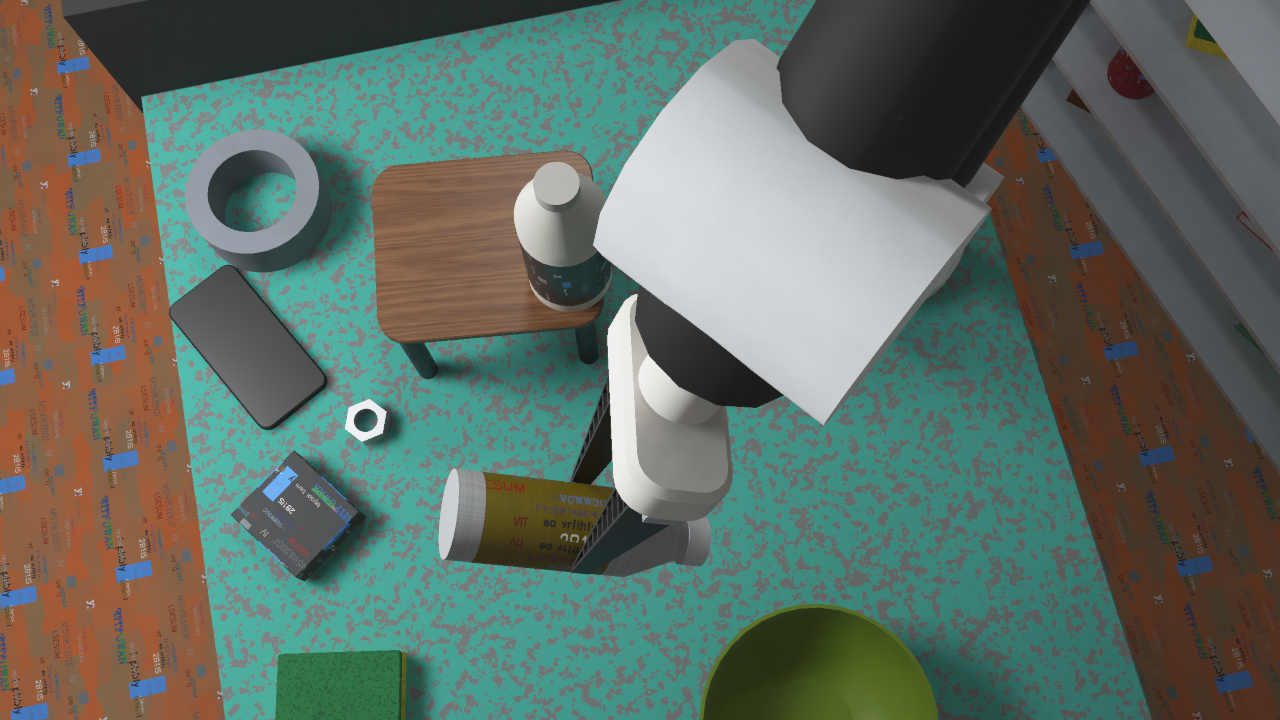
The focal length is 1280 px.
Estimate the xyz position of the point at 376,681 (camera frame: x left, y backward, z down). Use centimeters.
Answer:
(20.8, -100.8, 25.3)

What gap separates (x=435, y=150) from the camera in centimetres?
116.0

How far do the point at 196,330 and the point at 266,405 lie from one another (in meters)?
0.094

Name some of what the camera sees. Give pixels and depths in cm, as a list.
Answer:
- box (298,516): 104.1 cm

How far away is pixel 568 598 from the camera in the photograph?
1052 millimetres

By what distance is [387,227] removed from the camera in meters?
0.996

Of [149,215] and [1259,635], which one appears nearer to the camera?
[1259,635]

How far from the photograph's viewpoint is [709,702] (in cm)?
98.0

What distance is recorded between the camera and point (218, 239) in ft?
3.560

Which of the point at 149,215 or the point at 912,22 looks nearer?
the point at 912,22

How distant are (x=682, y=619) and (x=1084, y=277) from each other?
1095 mm

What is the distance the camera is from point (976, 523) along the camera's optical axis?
3.506 feet

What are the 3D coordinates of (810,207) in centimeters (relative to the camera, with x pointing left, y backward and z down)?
(-6.1, -45.8, -5.5)

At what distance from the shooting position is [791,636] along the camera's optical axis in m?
1.018

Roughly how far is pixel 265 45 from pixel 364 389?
324 millimetres

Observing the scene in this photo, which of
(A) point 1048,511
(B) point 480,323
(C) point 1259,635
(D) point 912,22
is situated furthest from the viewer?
(C) point 1259,635

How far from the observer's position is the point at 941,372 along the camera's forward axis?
1104 millimetres

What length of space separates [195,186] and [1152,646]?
136.9cm
